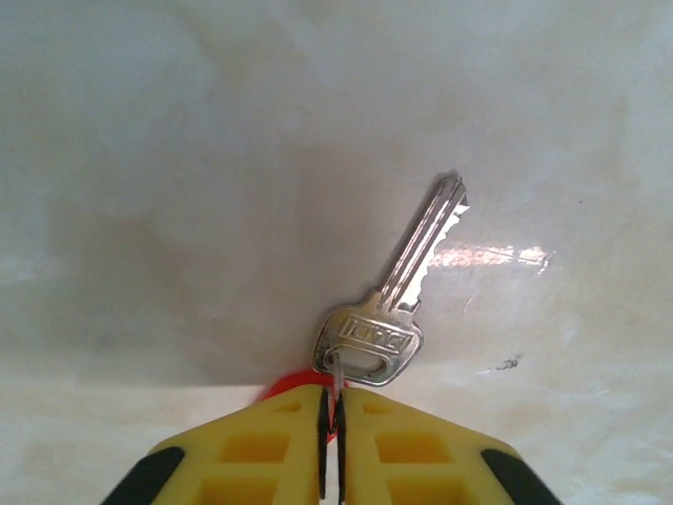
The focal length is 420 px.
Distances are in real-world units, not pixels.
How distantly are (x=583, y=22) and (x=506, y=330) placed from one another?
0.065 metres

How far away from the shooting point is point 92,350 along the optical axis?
3.61 inches

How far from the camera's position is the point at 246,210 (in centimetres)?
8.0

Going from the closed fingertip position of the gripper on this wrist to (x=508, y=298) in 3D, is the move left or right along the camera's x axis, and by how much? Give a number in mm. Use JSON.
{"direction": "right", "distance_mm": 40}

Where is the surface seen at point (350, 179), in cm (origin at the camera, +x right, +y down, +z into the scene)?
(0.4, -1.5, 7.9)

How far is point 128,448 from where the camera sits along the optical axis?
4.21 inches

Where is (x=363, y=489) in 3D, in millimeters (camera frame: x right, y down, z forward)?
(5, 31, 55)

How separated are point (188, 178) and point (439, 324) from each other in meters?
0.063

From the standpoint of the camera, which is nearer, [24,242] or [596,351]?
[24,242]

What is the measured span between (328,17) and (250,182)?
0.101ft

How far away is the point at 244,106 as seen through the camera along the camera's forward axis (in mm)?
71

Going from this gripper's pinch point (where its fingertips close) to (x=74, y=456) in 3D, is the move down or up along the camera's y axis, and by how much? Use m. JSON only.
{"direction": "down", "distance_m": 0.018}

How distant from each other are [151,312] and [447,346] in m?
0.068

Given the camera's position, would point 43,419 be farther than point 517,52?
Yes

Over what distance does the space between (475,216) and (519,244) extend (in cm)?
1.3

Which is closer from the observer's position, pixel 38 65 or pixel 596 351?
pixel 38 65

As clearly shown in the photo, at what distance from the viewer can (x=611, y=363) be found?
0.108 meters

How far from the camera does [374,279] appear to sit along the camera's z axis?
8.9 cm

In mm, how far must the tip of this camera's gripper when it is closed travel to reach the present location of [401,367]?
19

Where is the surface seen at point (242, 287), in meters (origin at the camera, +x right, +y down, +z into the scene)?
(-0.018, 0.007, 0.088)

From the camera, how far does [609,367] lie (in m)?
0.109

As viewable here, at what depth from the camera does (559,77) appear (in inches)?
2.89

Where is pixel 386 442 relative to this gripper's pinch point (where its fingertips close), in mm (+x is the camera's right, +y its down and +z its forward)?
(9, -2, -22)

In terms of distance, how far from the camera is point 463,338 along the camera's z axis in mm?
99

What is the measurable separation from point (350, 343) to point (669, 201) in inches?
2.95
